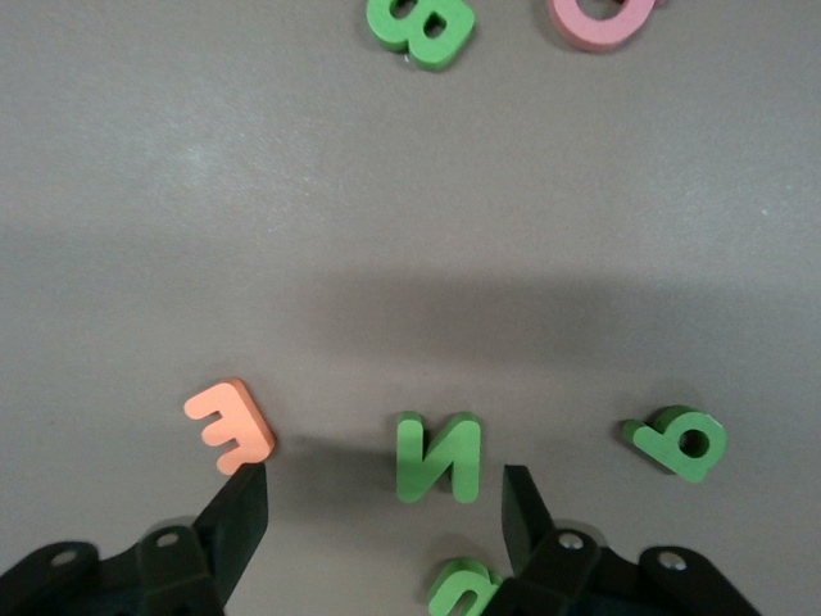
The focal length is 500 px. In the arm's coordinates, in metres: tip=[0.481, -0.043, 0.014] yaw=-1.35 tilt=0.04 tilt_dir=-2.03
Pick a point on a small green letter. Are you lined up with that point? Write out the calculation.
Small green letter: pixel (454, 448)
Where the gripper would land: (385, 472)
Offset right in the image ≈ 0.025 m
Offset up in the image ≈ 0.012 m
Image right, in the arm's axes = (cos(yaw), sin(yaw)) = (cos(-1.35), sin(-1.35)) = (0.219, -0.976)
Image up, in the arm's axes = (-sin(yaw), cos(yaw)) = (0.976, 0.219)
Move = offset right · image right + offset up · image up = 0.025 · (0.219, -0.976) + 0.012 · (0.976, 0.219) = (0.017, -0.022) m
New position = tip + move = (0.481, -0.043) + (0.017, -0.022) = (0.498, -0.065) m
Distance to move = √(0.017² + (-0.022)²) = 0.028 m
Lined up (within 0.02 m)? 0.028 ≥ 0.02, so no
